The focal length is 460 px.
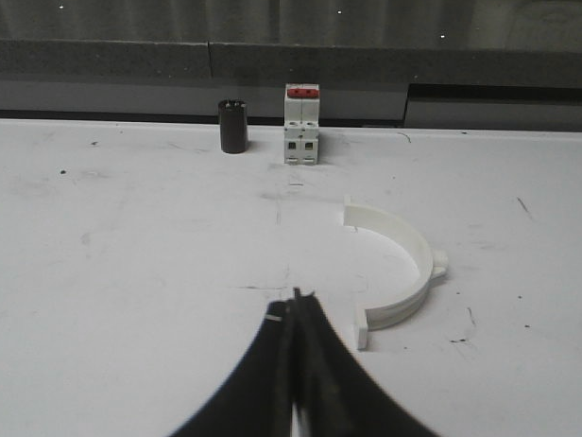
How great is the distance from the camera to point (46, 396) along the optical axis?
0.27 m

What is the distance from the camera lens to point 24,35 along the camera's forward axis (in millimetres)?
516

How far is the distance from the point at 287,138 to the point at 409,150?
5.61 inches

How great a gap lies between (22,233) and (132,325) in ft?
0.50

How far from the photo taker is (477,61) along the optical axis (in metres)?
0.50

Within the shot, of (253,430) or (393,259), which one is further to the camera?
(393,259)

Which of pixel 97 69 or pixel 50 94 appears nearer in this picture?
pixel 97 69

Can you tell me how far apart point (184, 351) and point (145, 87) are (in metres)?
0.36

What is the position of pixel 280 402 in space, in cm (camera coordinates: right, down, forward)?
(-0.2, 2.8, 7.3)

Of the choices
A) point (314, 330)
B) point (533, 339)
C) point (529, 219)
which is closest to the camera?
point (314, 330)

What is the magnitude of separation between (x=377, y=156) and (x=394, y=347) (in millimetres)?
255

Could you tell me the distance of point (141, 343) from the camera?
0.974ft

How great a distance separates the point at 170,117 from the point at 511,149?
39.8 centimetres

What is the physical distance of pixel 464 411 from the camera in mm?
263

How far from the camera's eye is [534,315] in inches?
12.71

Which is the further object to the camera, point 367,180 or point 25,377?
point 367,180

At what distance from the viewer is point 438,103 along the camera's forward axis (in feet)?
1.79

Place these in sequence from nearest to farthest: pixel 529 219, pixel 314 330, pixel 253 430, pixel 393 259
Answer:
pixel 253 430 < pixel 314 330 < pixel 393 259 < pixel 529 219

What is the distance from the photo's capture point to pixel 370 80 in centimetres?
51.8

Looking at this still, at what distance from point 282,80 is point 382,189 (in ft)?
0.58

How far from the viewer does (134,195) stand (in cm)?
43.6

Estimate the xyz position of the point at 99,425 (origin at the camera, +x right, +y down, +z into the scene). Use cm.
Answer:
(-10.2, 11.0, 25.3)

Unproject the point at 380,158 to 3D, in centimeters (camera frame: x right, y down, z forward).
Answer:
(9.6, -6.5, 50.0)
